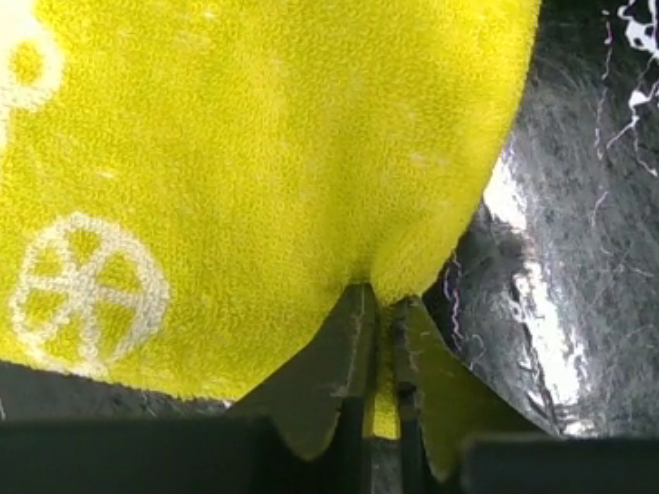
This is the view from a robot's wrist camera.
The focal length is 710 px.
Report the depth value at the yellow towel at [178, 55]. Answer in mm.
Approximately 135 millimeters.
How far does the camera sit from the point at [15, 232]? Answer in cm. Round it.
Looks like 14 centimeters.
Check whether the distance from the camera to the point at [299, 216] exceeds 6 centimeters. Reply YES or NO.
YES
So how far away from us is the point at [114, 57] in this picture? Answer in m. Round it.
0.14 meters, roughly.
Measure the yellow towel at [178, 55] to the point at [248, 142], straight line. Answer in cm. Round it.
2 centimeters or so.
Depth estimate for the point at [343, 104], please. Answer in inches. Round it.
Roughly 5 inches from the viewpoint.
